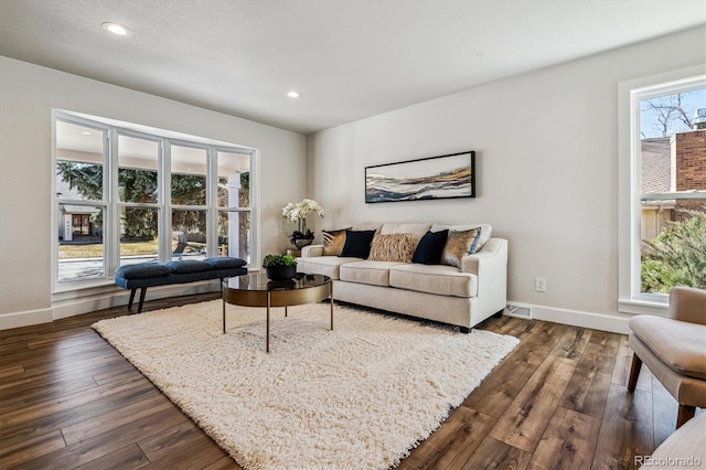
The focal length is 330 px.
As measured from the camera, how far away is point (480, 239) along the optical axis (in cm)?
332

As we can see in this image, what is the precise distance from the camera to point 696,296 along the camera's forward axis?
171cm

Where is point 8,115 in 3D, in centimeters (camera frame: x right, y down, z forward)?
(-319, -111, 303)

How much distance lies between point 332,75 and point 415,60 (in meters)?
0.86

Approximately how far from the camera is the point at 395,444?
138cm

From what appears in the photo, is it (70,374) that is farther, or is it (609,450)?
(70,374)

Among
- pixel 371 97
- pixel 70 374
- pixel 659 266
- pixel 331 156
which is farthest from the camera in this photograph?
pixel 331 156

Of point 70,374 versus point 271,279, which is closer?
point 70,374

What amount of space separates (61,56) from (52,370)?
2.74 metres

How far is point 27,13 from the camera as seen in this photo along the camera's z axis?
2377 millimetres

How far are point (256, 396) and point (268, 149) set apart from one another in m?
4.08

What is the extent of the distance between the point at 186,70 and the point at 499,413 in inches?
150

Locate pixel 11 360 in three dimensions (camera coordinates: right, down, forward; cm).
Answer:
(-238, 87, 229)

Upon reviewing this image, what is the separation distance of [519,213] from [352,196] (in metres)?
2.34

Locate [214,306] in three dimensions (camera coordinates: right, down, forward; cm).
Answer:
(-156, 80, 368)

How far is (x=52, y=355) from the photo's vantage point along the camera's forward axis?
93.4 inches

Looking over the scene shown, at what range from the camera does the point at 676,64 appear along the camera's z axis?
2.61 m

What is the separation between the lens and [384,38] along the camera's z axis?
2678 mm

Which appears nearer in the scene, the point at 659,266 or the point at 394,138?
the point at 659,266

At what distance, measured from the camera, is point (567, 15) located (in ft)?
7.80

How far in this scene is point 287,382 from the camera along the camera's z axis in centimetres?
192

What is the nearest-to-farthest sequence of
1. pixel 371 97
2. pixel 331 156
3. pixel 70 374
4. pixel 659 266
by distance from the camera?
pixel 70 374
pixel 659 266
pixel 371 97
pixel 331 156

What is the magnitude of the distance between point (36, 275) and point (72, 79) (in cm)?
200
